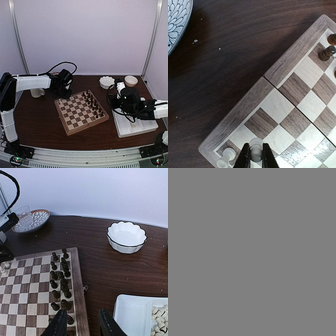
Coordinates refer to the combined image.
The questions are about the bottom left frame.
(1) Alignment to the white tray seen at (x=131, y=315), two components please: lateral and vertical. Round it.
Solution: Right: 12 centimetres, down: 14 centimetres.
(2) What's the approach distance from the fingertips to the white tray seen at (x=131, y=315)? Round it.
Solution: 9 centimetres.
